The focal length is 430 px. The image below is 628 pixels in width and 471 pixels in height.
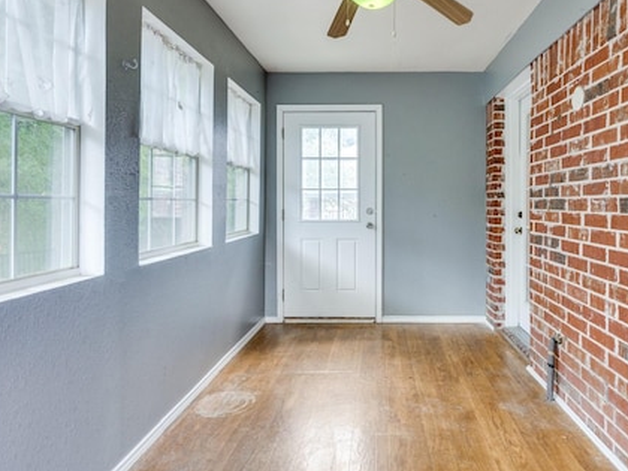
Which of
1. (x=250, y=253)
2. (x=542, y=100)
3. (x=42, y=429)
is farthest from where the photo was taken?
(x=250, y=253)

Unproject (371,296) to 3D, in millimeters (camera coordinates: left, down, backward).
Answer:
(-551, 561, -4048)

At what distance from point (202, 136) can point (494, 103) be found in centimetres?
243

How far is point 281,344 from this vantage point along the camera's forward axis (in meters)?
3.53

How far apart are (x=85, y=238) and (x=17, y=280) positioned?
0.98 ft

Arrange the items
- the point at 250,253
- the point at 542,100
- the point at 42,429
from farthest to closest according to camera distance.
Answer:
the point at 250,253
the point at 542,100
the point at 42,429

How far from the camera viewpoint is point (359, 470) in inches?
73.6

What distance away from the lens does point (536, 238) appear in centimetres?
257

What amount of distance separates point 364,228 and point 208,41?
205 cm

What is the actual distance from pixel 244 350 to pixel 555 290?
2223 millimetres

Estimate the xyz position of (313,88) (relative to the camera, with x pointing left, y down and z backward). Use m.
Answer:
(-0.01, -1.37, -3.98)

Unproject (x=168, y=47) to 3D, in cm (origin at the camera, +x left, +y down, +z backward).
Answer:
(76, -101, -235)

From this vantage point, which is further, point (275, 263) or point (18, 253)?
point (275, 263)

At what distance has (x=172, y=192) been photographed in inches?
101

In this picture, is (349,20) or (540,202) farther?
(540,202)

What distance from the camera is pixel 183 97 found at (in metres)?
2.52

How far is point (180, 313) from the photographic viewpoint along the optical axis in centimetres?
243

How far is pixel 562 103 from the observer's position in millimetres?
2150

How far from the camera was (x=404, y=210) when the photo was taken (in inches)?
155

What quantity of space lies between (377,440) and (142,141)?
5.86ft

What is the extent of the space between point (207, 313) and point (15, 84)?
5.60ft

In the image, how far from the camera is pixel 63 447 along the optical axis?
164cm

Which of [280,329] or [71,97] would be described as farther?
[280,329]
